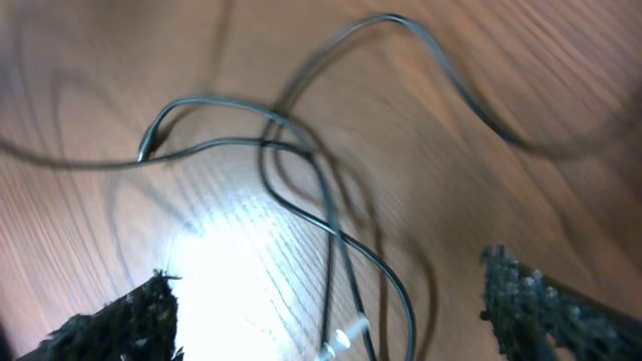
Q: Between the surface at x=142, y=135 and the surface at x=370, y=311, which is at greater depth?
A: surface at x=142, y=135
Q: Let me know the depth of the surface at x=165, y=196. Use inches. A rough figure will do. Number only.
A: 10
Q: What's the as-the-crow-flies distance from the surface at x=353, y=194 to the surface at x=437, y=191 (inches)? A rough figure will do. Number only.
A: 2
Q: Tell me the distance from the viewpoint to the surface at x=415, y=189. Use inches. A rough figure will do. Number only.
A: 8
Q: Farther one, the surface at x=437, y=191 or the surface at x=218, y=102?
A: surface at x=218, y=102
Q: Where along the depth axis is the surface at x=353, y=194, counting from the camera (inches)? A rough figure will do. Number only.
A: 9
